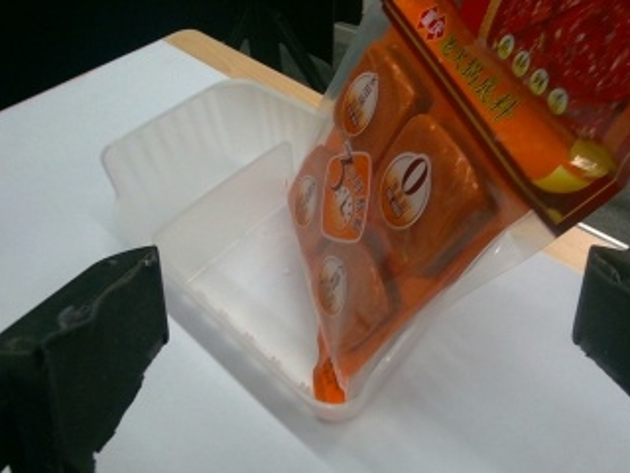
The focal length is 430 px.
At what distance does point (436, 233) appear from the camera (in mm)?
184

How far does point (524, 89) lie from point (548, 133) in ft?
0.07

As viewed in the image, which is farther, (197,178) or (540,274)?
(197,178)

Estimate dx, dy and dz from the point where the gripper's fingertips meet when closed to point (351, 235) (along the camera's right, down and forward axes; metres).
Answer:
(0.007, -0.007, 0.122)

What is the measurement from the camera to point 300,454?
0.25m

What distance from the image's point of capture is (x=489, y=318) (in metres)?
0.29

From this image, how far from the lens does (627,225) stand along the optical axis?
1116 mm

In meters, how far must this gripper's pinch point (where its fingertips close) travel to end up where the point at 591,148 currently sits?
0.08

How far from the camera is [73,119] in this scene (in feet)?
1.55

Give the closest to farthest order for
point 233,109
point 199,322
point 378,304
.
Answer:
point 378,304 < point 199,322 < point 233,109

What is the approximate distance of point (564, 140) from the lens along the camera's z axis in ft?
0.45

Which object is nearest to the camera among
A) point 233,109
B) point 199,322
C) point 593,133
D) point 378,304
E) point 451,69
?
point 593,133

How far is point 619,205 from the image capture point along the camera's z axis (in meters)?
1.16

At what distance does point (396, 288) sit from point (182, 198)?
21.9 cm

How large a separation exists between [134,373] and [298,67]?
1589mm

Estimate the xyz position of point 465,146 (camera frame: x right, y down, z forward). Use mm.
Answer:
(61, -36, 171)

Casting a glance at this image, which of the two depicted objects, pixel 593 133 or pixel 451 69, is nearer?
pixel 593 133

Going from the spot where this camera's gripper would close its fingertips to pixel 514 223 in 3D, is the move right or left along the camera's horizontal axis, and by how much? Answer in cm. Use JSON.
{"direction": "right", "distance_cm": 6.1}

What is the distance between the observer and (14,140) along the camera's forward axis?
17.91 inches

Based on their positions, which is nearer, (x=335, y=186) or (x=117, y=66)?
(x=335, y=186)

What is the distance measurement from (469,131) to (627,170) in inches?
2.43

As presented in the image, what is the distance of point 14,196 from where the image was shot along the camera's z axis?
1.324 feet

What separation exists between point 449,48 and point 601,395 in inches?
8.98

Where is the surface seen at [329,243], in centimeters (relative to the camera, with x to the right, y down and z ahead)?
(0.9, 0.4, 25.4)

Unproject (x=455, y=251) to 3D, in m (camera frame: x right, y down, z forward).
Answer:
(0.060, 0.006, 0.180)

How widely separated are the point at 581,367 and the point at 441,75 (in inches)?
8.28

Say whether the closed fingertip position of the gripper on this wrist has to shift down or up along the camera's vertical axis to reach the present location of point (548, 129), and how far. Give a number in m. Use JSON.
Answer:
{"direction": "up", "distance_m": 0.043}
